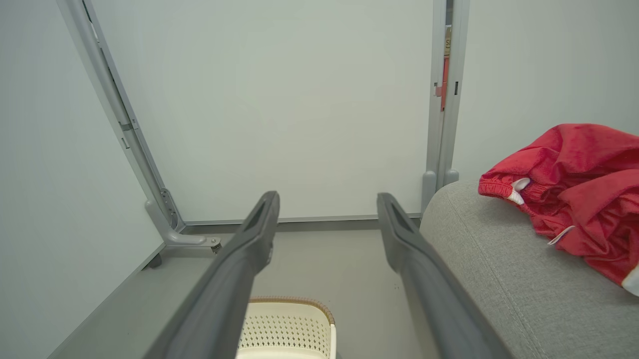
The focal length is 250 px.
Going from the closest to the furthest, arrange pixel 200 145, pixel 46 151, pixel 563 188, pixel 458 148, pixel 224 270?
1. pixel 224 270
2. pixel 563 188
3. pixel 46 151
4. pixel 458 148
5. pixel 200 145

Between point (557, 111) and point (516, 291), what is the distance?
668mm

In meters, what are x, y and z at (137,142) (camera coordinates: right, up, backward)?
(-0.624, 0.125, -0.827)

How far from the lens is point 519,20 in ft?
1.90

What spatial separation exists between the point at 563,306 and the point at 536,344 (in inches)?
1.89

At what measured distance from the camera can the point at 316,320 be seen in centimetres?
50.2

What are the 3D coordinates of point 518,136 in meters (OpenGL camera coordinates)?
(0.585, 0.122, -0.699)

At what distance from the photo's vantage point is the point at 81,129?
2.059 ft

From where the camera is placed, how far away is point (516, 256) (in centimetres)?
30.0

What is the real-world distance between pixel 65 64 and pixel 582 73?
134.6 centimetres

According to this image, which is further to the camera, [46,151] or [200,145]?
[200,145]

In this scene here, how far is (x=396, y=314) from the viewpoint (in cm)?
60.6

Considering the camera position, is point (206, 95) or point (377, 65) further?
point (206, 95)

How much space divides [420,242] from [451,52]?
0.74 meters

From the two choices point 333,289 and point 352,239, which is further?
point 352,239

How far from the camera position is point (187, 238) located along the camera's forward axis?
2.874 feet

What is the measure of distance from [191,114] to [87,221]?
1.373ft

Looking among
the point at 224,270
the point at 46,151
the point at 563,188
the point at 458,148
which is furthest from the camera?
the point at 458,148

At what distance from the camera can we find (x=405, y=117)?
72.1cm

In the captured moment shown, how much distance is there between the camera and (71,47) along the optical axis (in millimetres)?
600

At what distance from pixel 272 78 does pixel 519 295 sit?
0.72 m

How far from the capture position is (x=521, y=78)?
635 mm

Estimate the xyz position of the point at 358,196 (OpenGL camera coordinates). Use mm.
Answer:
(140, -64, -852)
